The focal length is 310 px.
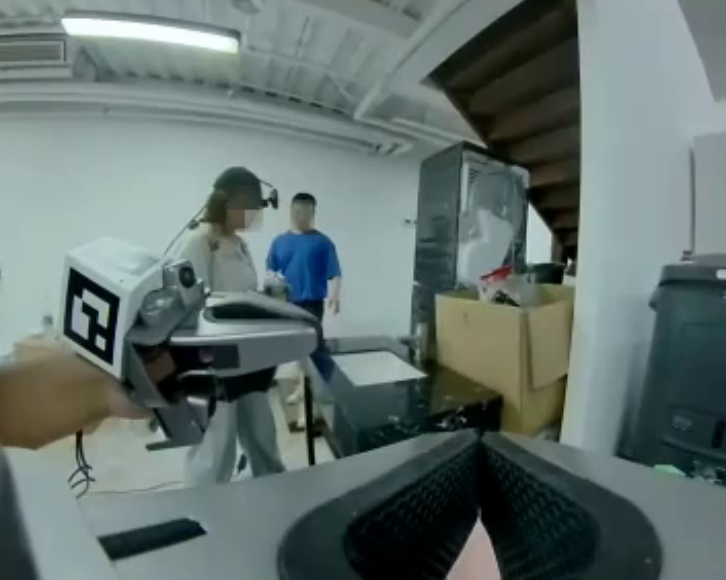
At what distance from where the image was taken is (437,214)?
1.777 m

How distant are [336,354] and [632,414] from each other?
4.457 feet

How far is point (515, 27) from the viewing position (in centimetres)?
131.6

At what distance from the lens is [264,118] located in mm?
2648

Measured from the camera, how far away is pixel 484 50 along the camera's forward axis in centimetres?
157.6

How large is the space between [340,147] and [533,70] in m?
2.075

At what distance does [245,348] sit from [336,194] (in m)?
3.118

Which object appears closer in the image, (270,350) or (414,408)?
(270,350)

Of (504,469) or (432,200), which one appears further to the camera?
(432,200)

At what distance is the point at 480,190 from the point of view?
160.5cm

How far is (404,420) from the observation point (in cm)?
80.1

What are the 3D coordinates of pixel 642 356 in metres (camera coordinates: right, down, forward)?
(1.131, 0.302, 0.918)

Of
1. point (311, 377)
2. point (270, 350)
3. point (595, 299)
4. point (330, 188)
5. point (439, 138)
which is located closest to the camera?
point (270, 350)

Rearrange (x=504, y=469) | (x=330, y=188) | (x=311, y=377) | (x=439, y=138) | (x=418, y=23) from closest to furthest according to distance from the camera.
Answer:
(x=504, y=469) → (x=311, y=377) → (x=418, y=23) → (x=439, y=138) → (x=330, y=188)

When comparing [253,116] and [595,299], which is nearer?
[595,299]

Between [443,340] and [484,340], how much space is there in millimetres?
268

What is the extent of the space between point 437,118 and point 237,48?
1.789 m

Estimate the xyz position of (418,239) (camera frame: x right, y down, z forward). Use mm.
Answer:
(346, -326, 1979)

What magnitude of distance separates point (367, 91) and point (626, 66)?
2.266 m

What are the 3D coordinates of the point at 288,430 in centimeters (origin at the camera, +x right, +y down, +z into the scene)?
(-54.9, 95.6, 215.6)

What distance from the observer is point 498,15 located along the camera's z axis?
1182 millimetres

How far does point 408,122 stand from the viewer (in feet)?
8.582

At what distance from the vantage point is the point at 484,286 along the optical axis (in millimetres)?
1312
